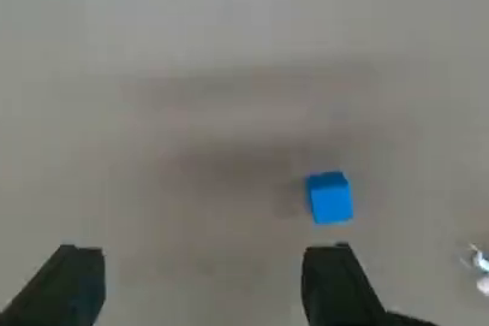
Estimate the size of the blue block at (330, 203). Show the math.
True size ≈ 4.8 cm
Endpoints: (325, 172), (334, 223)
Apparent size = √((334 − 325)² + (223 − 172)²) = 52 px
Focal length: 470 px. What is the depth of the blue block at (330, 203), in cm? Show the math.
Distance from the camera = focal length × true size / apparent size = 470 × 4.8 / 52 = 43.4 cm
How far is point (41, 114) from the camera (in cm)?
43.5
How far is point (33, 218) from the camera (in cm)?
45.9
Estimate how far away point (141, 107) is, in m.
0.435
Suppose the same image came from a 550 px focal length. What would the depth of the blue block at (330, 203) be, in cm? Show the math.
Distance from the camera = focal length × true size / apparent size = 550 × 4.8 / 52 = 50.8 cm
